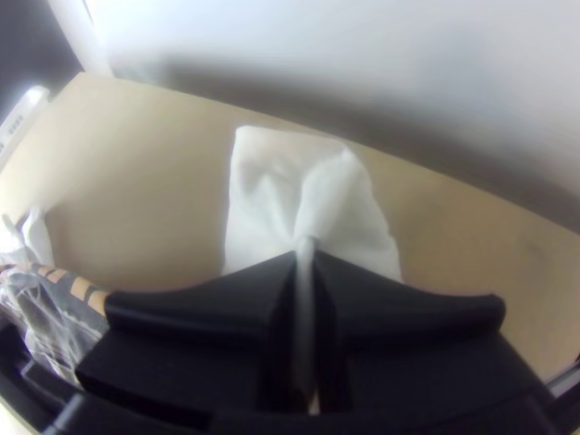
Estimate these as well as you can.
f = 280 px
Depth to pixel 215,257, please. -> 0.226 metres
What's the camera depth reading for pixel 445,250? -> 0.200 metres
Give me the range from the camera to pixel 181,153. -> 0.283 metres
distance from camera to pixel 177,262? -> 0.228 metres
